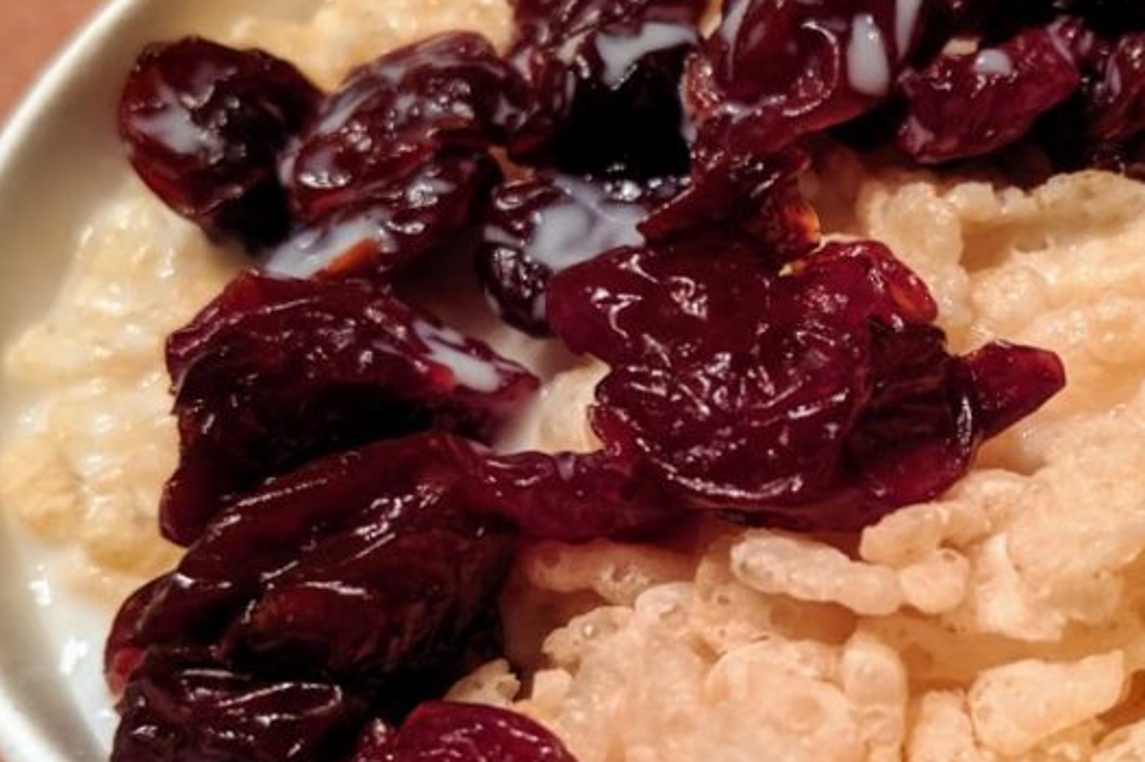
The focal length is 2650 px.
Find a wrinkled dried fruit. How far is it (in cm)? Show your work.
Location: (778, 376)
Endpoints: (548, 315), (1013, 420)
Size in pixels = √((1013 − 548)² + (420 − 315)²) = 477 px
Physical size ≈ 2.3 cm
Distance from the camera = focal length × physical size ÷ size in pixels = 2650 × 2.3 ÷ 477 = 12.8 cm
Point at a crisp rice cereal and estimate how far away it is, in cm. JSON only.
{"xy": [1063, 535], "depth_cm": 12.2}
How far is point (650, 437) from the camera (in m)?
0.13
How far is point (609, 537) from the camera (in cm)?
13.1
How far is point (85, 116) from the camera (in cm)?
16.2
